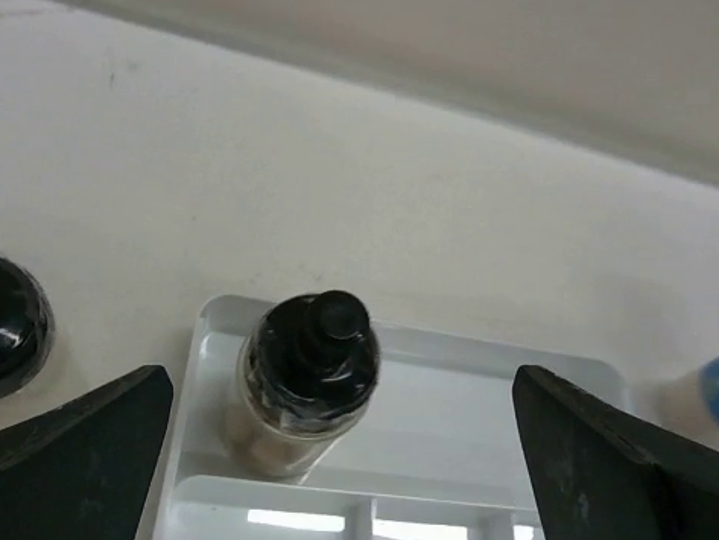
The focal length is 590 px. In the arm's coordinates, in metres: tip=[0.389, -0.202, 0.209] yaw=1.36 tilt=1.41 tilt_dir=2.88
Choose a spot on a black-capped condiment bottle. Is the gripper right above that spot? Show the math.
Black-capped condiment bottle: pixel (306, 382)
Going straight down, the gripper lands at: (242, 523)
Error right in the image ~ 0.009 m
Error up in the image ~ 0.036 m
Image right, in the arm's axes = (cos(yaw), sin(yaw)) = (cos(1.36), sin(1.36)) = (0.209, 0.978)
Image up, in the arm's axes = (-sin(yaw), cos(yaw)) = (-0.978, 0.209)
Move = error right * image right + error up * image up = 0.009 * (0.209, 0.978) + 0.036 * (-0.978, 0.209) = (-0.033, 0.016) m
New position = tip + move = (0.389, -0.202) + (-0.033, 0.016) = (0.356, -0.186) m
Distance to move = sqrt((-0.033)**2 + 0.016**2) = 0.037 m
Lined up (within 0.02 m)? 0.037 >= 0.02, so no
